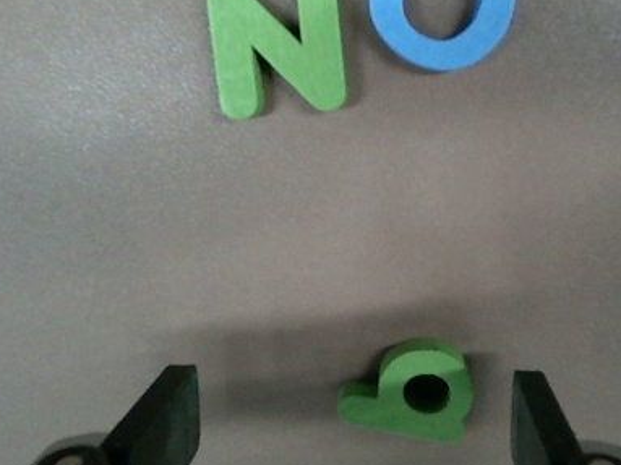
sideways move needed to align with the small green letter at <412, 388> (inches)?
=> 0.6 inches right
